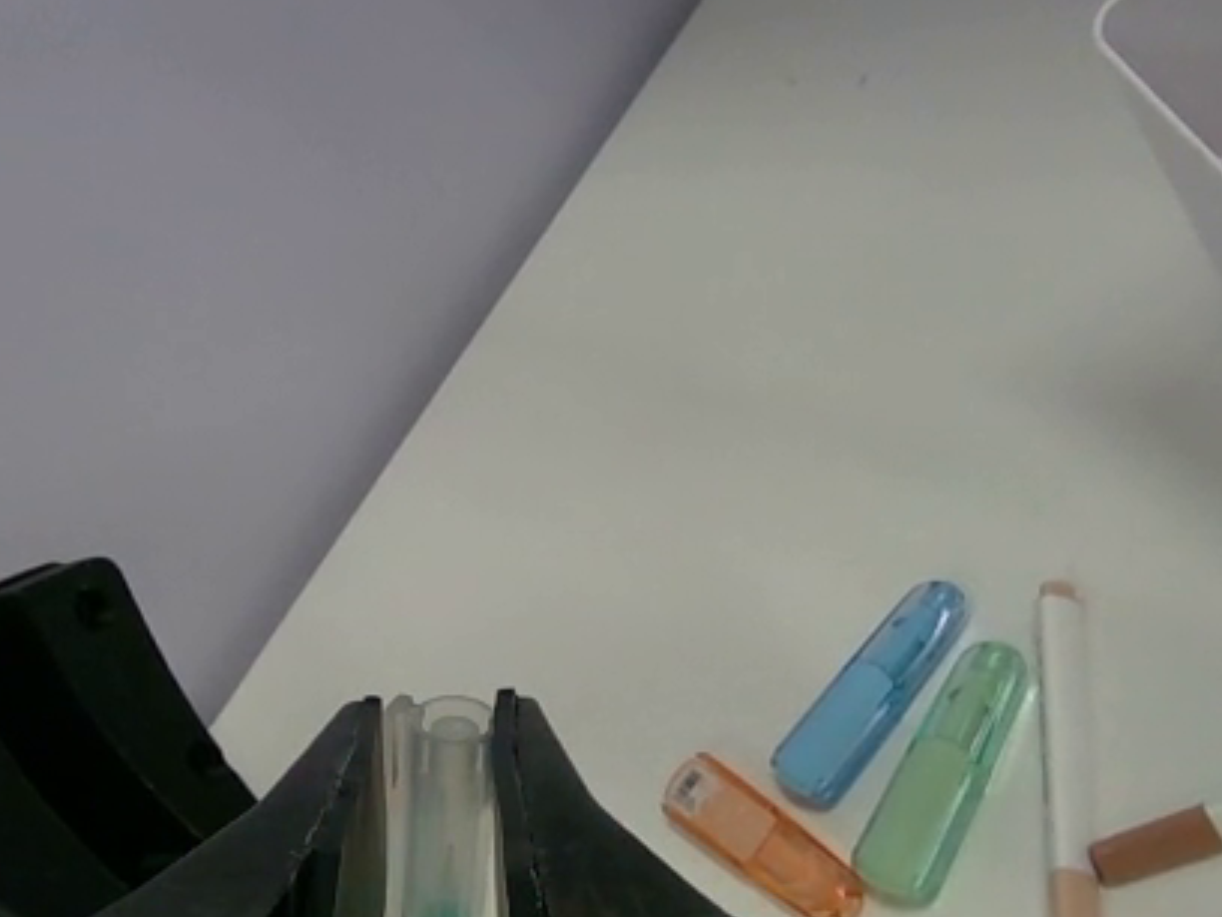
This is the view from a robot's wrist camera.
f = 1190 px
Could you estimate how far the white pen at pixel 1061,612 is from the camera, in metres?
Approximately 0.359 m
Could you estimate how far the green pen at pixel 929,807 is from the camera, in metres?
Approximately 0.353 m
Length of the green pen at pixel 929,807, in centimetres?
Approximately 8.6 cm
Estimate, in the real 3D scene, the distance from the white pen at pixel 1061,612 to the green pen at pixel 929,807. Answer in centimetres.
Approximately 7.3 cm
